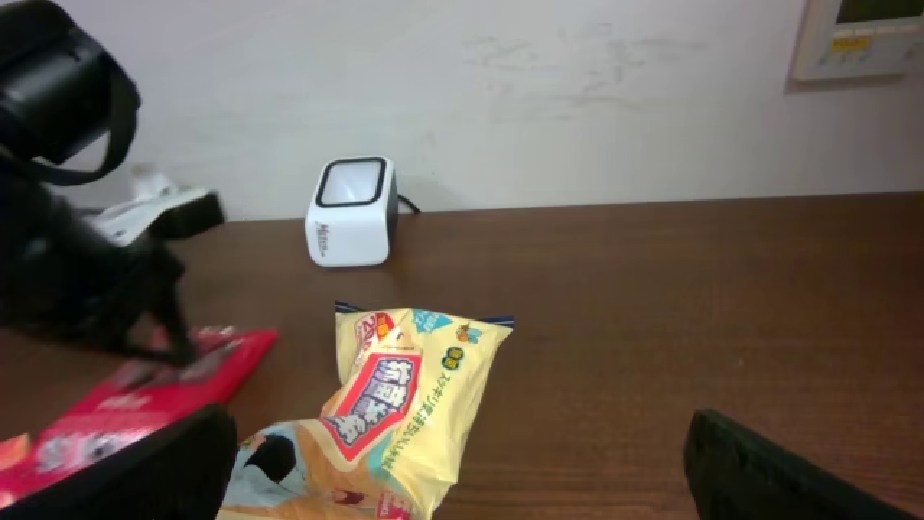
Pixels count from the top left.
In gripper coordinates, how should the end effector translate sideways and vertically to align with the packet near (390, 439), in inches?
Left 1.5 in, down 5.0 in
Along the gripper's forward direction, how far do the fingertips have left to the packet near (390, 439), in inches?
Approximately 4.8 in
